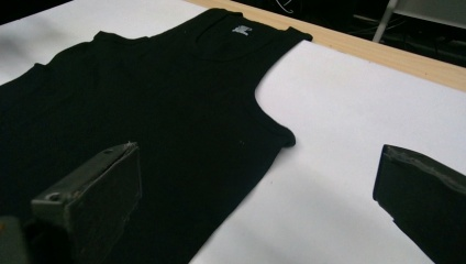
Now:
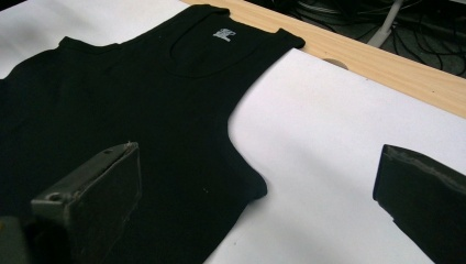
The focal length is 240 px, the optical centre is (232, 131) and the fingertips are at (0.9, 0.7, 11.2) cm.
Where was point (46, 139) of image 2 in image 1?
[92, 108]
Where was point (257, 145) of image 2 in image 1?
[282, 111]
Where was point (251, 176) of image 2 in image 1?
[281, 129]
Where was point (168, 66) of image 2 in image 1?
[195, 53]
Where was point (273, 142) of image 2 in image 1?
[295, 107]
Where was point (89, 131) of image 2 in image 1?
[131, 102]
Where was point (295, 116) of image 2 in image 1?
[311, 88]
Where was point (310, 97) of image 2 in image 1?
[323, 75]
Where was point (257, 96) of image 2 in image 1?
[277, 74]
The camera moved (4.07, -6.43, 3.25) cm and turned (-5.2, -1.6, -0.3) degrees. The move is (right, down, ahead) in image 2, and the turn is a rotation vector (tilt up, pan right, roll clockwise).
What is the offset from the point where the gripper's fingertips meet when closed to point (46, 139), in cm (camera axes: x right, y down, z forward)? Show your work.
Match in image 1: (92, 108)
Lens distortion: small
Without the rotation = (92, 108) rotated by (5.2, 1.6, 0.3) degrees = (99, 86)
Shift in x = 99 - 46 = 53 px
Pixels from centre = 99 - 232 = -133 px
Depth = (focal length · move right - pixels from centre · move ahead) / shift = (240 · 4.07 - (-133) · 3.25) / 53 = (976.8 - (-432.25)) / 53 = 1409.05 / 53 = 26.6 cm
Right of the camera ≈ -20.9 cm
Down from the camera ≈ 0.8 cm
Offset = (right, down, depth) - fingertips = (-20.9, 0.8, 26.6) - (0.9, 0.7, 11.2) = (-21.8, 0.1, 15.4) cm
Is that point where the fingertips would close? no
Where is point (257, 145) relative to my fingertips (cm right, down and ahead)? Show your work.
Match in image 1: (282, 111)
Lens distortion: small
Without the rotation = (282, 111) rotated by (5.2, 1.6, 0.3) degrees = (290, 89)
Shift in y = 89 - 145 = -56 px
Pixels from centre = 89 - 131 = -42 px
Depth = (focal length · move down - pixels from centre · move ahead) / shift = (240 · (-6.43) - (-42) · 3.25) / (-56) = (-1543.2 - (-136.5)) / (-56) = -1406.7 / (-56) = 25.1 cm
Right of the camera = (x - centre x) · depth / focal length = (257 - 232) · 25.1 / 240 = 2.6 cm
Down from the camera = (y - centre y) · depth / focal length = (145 - 131) · 25.1 / 240 = 1.5 cm
Offset = (right, down, depth) - fingertips = (2.6, 1.5, 25.1) - (0.9, 0.7, 11.2) = (1.7, 0.8, 13.9) cm
Is that point where the fingertips would close? no
